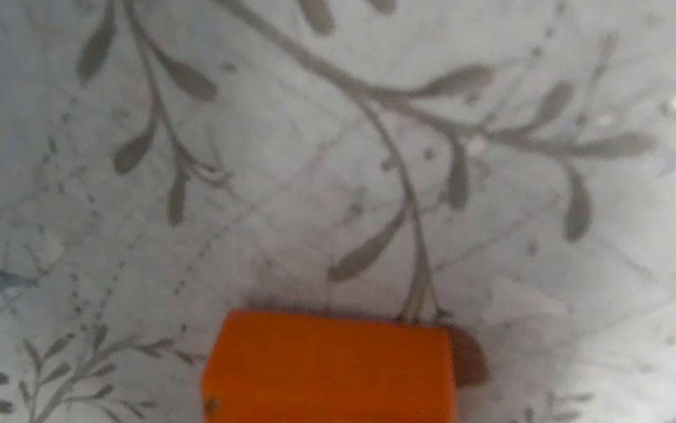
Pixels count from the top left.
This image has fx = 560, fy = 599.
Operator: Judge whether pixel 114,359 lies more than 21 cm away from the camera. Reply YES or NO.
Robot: NO
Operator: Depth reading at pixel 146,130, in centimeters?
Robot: 6.8 cm
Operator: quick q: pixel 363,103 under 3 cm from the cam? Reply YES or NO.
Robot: NO
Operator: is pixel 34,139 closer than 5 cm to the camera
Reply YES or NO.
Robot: NO
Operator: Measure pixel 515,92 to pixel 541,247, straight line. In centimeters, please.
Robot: 1.7 cm
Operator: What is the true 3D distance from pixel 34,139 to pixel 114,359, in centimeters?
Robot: 3.4 cm
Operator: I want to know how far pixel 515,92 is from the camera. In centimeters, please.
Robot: 5.7 cm
